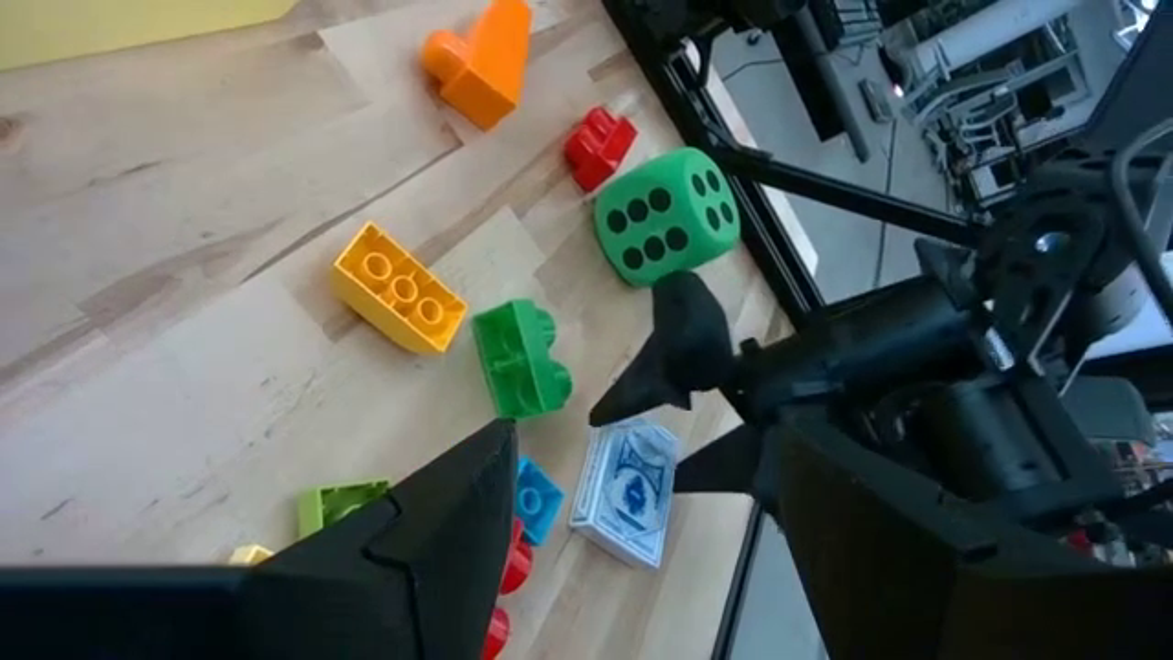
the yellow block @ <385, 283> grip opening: 3.6 cm.
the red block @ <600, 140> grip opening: 3.9 cm.
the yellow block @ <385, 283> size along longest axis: 6.2 cm.
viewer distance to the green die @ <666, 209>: 40.4 cm.
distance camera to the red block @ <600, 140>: 43.7 cm.
